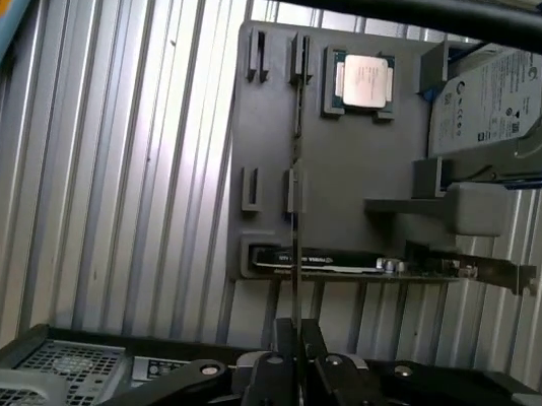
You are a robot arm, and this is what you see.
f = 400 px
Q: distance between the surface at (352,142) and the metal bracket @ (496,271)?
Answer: 151 mm.
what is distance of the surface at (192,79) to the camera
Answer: 334 mm.
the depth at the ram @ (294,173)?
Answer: 328 mm.
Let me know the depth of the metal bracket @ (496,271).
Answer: 261 mm.
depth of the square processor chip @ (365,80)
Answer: 334 mm.
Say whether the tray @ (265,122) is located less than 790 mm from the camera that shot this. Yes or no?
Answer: Yes.
